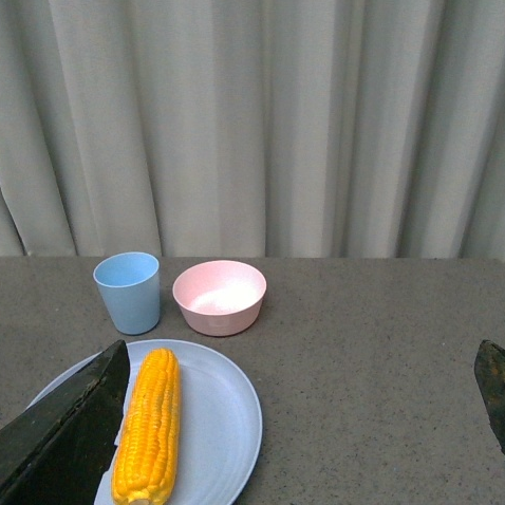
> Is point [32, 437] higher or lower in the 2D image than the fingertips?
Lower
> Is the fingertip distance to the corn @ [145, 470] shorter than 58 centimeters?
Yes
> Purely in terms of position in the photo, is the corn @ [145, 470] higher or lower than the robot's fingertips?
Lower
